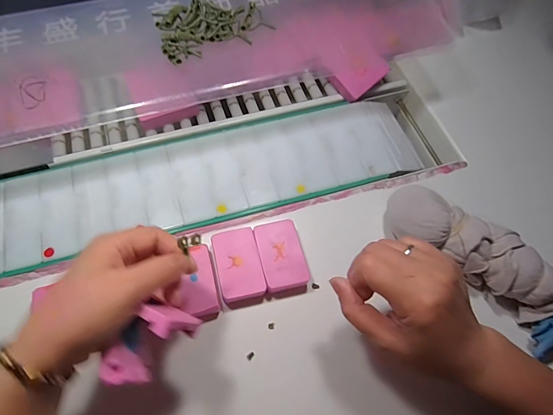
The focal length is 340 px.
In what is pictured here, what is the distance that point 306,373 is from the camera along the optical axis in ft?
1.101

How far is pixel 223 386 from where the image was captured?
31.9cm

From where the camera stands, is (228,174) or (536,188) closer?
(228,174)

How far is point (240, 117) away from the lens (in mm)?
458

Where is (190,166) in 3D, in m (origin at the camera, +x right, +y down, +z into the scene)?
(-0.106, -0.049, 0.408)

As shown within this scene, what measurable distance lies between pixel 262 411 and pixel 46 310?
0.216 meters

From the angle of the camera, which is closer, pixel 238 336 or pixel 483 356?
pixel 483 356

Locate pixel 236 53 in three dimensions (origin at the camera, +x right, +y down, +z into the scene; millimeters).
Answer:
(-55, -206, 457)

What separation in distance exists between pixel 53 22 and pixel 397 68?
46.5cm

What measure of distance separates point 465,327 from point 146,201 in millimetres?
322

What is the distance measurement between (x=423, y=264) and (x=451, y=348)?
2.41 inches

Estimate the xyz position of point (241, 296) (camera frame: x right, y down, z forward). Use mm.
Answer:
(-36, 88, 336)

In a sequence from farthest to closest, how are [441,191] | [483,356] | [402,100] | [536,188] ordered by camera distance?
[441,191]
[536,188]
[402,100]
[483,356]

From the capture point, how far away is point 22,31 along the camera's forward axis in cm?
34.9

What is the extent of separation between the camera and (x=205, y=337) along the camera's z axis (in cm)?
33.2

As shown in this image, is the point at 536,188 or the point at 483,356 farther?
the point at 536,188

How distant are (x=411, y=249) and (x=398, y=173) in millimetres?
189

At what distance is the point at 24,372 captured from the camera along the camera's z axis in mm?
181

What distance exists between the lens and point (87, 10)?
0.375 m

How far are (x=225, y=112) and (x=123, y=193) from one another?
176mm

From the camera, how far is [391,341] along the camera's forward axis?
25.5cm

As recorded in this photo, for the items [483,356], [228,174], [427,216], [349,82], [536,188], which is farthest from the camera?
[536,188]

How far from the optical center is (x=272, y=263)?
35.4 centimetres
